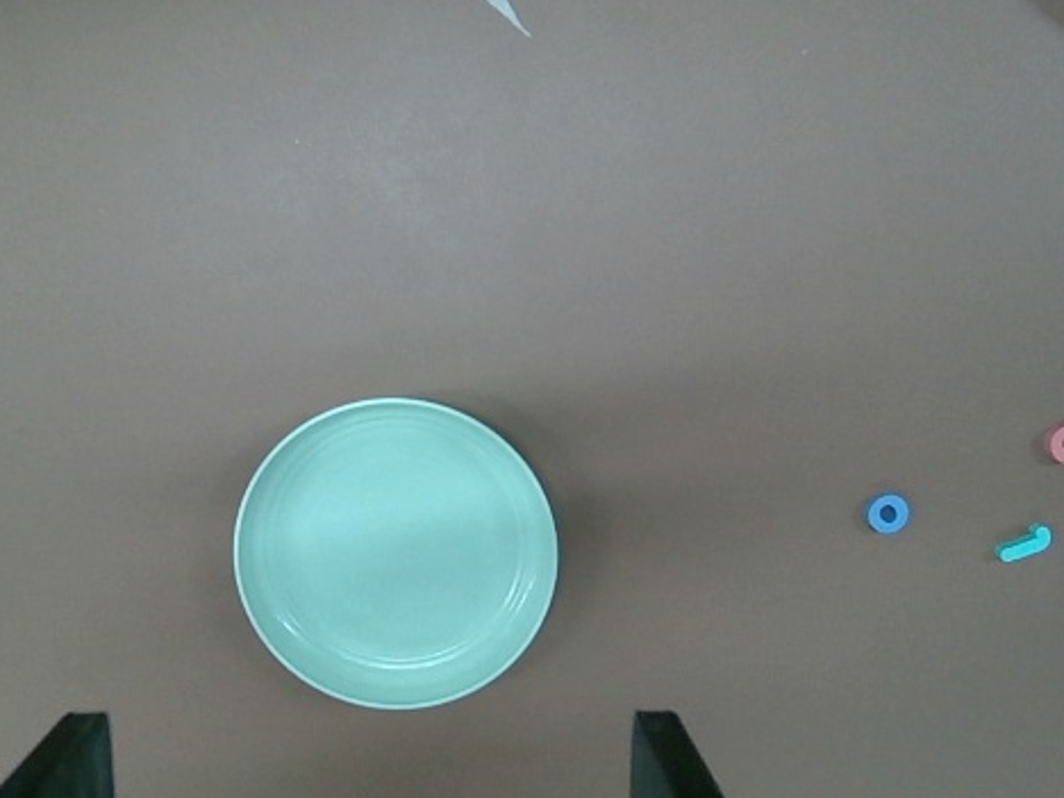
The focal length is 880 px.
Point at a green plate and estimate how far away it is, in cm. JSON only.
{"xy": [394, 526], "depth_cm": 55.5}
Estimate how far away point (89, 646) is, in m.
0.58
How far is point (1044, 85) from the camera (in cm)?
51.0
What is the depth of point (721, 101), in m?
0.52
